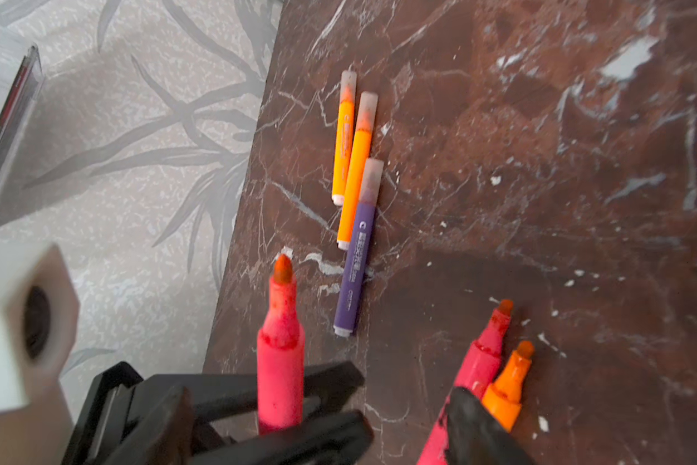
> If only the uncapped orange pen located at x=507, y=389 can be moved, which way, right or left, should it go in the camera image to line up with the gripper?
left
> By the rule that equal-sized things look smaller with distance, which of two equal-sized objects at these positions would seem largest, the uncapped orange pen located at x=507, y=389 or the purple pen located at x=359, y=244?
the uncapped orange pen
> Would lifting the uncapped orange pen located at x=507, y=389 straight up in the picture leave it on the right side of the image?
yes
